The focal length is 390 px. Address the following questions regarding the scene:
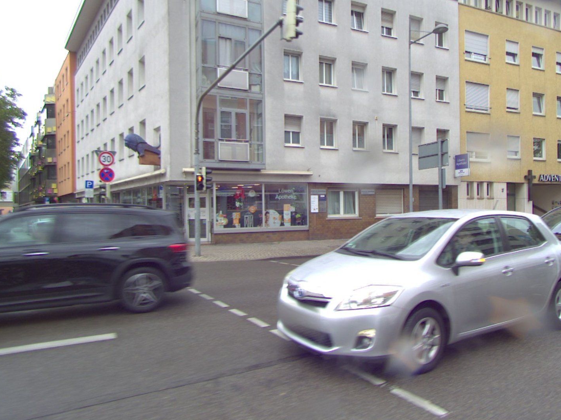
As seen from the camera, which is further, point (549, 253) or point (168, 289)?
point (168, 289)

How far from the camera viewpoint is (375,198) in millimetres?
20576

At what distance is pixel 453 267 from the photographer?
4.03 m

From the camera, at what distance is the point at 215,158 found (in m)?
16.1

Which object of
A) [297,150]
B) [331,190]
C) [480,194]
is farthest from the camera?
[480,194]

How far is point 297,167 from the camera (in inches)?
722

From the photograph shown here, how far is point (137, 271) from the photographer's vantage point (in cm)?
604

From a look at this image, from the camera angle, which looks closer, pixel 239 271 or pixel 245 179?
pixel 239 271

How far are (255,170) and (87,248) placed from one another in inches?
439

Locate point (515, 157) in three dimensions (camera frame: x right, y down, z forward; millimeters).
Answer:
(15328, -3267, 24648)

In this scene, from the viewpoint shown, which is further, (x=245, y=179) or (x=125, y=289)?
(x=245, y=179)

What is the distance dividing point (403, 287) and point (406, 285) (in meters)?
0.07

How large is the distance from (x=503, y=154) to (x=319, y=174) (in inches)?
541

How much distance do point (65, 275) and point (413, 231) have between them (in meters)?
4.84

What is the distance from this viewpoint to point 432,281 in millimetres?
3849

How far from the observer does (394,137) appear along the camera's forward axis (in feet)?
67.7

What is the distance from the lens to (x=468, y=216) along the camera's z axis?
23.1 m

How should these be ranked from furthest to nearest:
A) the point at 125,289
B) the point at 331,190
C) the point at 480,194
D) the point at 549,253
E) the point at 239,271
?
the point at 480,194, the point at 331,190, the point at 239,271, the point at 125,289, the point at 549,253

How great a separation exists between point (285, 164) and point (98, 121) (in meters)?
14.9

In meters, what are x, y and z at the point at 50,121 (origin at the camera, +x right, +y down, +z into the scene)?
(-25.82, -9.61, 44.34)

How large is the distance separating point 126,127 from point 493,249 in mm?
19817

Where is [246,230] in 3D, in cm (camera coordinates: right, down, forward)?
(-153, 88, 1769)

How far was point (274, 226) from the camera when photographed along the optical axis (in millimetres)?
18701
